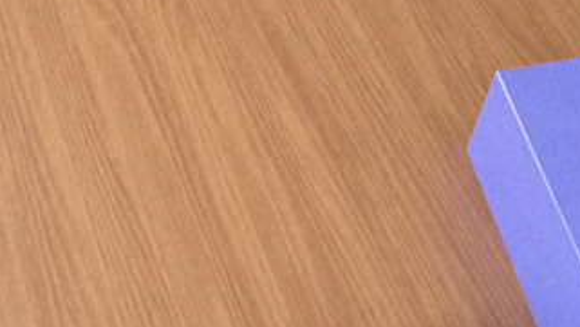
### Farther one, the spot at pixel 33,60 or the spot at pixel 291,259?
the spot at pixel 33,60

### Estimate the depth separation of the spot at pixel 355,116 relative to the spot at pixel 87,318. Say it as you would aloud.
four centimetres

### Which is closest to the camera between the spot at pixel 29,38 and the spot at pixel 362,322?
the spot at pixel 362,322

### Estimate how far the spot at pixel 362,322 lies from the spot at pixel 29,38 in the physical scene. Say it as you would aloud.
seventeen centimetres

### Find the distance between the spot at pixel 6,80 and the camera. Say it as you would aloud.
twenty-nine centimetres

